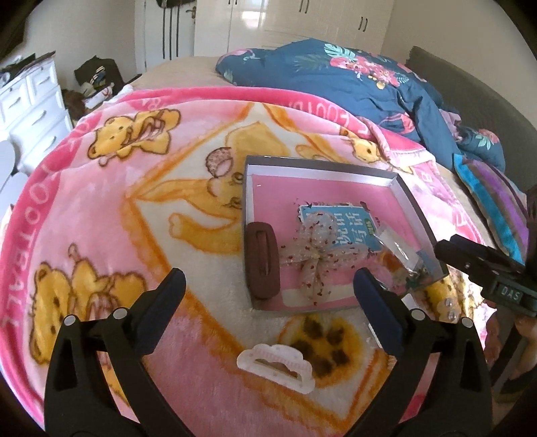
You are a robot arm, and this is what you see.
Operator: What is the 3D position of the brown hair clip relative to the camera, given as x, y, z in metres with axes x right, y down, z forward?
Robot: [-0.007, 0.053, 0.210]
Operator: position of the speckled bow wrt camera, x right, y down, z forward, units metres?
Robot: [0.049, 0.050, 0.225]
